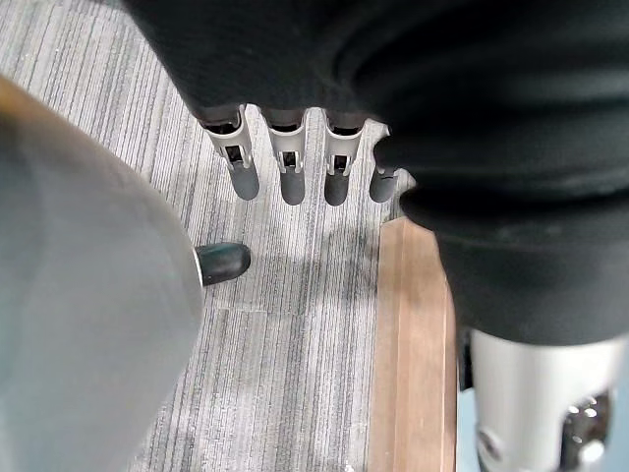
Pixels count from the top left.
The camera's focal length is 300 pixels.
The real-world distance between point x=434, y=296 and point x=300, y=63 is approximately 0.495 metres.
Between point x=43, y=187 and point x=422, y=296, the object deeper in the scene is point x=422, y=296.
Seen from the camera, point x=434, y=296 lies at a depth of 0.502 metres.
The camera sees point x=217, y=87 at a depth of 0.078 metres.
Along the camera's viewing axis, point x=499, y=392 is 0.065 metres out.
